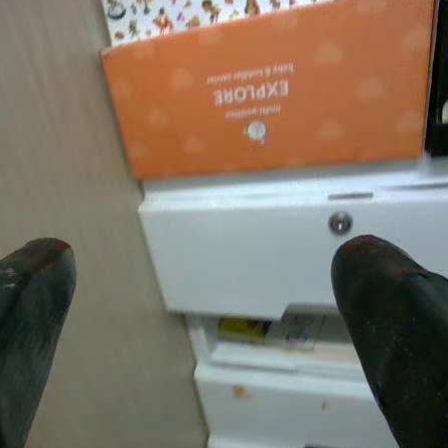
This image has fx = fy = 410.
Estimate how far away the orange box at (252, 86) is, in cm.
33.2
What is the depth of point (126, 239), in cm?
42.4
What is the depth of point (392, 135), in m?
0.33
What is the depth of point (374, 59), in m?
0.31
